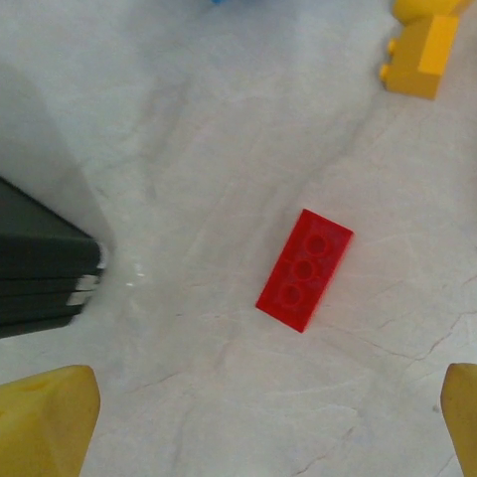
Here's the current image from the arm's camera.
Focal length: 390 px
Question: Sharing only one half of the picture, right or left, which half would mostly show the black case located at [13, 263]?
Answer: Left.

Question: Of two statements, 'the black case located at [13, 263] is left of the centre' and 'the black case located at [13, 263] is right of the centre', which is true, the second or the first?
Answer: The first.

